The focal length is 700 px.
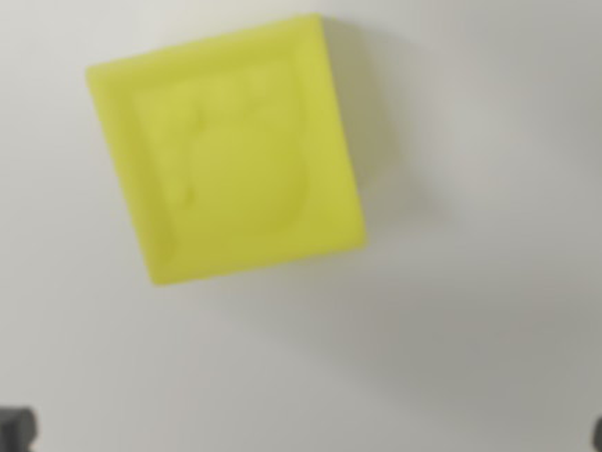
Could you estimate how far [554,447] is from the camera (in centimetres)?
23.5

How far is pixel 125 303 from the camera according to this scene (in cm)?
23.0

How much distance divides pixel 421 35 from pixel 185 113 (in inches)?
3.13

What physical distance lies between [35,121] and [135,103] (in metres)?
0.069

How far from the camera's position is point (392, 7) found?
204 mm

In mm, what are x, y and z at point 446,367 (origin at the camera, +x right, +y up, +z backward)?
(48, -47, -230)

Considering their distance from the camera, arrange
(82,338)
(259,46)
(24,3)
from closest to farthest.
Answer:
(259,46) < (24,3) < (82,338)

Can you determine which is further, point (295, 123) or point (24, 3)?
point (24, 3)

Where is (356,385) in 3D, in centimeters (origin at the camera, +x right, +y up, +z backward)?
(1.9, -5.3, -23.3)

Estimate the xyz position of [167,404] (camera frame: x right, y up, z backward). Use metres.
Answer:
(-0.045, -0.060, -0.238)

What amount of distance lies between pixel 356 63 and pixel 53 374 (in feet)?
0.466

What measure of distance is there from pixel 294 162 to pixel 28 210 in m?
0.103

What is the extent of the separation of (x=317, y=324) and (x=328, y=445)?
0.146 feet

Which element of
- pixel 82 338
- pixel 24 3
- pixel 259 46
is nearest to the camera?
pixel 259 46

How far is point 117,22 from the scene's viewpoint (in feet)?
0.687

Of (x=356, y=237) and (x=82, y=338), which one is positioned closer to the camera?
(x=356, y=237)

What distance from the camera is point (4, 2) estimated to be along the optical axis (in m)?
0.210

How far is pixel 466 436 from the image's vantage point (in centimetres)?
23.6

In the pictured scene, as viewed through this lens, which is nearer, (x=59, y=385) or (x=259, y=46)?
(x=259, y=46)

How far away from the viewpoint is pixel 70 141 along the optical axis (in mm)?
218

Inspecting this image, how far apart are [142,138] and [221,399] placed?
0.107m

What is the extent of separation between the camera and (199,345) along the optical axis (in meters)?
0.232

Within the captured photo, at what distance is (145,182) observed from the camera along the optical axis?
0.168 m
